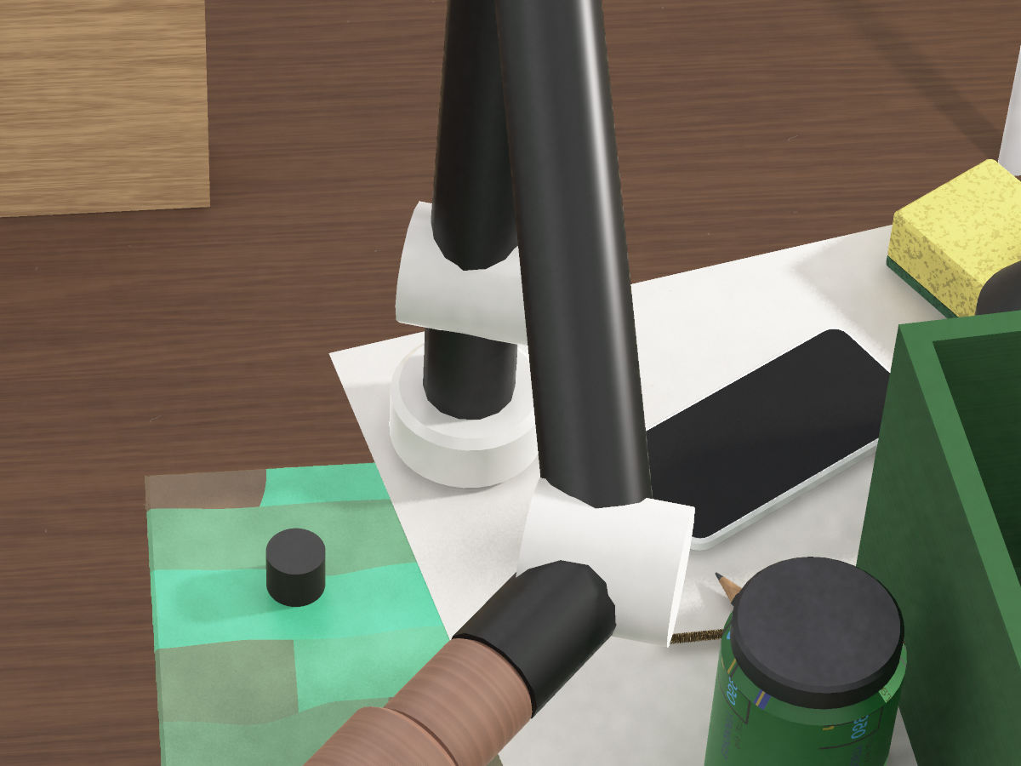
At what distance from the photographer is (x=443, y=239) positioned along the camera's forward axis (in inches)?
65.22

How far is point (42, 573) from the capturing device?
9.414 ft

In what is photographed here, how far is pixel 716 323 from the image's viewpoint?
1825mm

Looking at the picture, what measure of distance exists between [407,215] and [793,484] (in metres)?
1.426

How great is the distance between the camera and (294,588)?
1.687m

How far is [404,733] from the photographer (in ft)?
4.460

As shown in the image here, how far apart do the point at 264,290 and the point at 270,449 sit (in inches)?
6.86

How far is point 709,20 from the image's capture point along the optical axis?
3321 mm

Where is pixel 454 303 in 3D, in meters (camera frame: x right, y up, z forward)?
(-0.025, 0.036, 1.665)

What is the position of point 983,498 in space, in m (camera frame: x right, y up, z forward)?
(0.196, -0.048, 1.534)

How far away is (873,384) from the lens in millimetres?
1792

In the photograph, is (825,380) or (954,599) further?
(825,380)

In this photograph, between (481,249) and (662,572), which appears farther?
(481,249)

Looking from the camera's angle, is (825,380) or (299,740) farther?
(825,380)

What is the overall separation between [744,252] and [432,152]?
28.6cm

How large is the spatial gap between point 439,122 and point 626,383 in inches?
9.23

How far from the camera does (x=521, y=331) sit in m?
1.667
